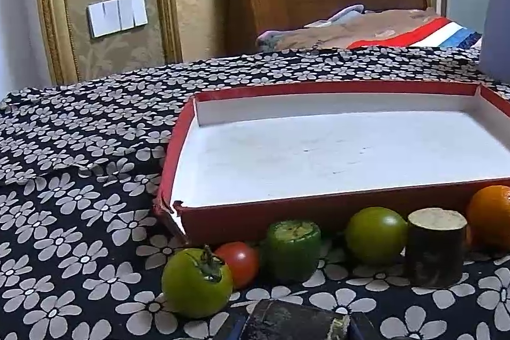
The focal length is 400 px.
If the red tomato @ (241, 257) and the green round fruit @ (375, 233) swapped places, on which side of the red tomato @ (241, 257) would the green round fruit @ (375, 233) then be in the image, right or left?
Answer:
left
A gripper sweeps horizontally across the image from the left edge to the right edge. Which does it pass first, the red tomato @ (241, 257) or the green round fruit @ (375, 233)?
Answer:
the red tomato
